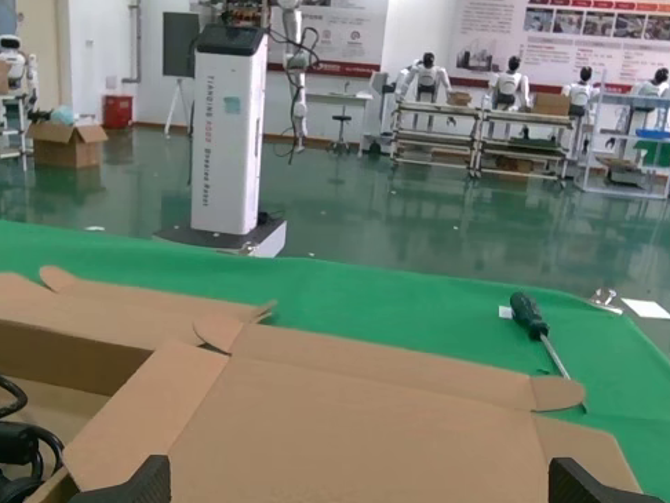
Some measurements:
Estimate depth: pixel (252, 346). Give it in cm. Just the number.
44
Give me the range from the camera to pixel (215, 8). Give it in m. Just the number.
2.56
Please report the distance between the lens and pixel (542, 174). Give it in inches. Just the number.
240
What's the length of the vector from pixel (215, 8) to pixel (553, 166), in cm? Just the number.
460
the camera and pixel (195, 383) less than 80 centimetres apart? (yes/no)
yes
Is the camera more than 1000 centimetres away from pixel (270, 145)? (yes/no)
no
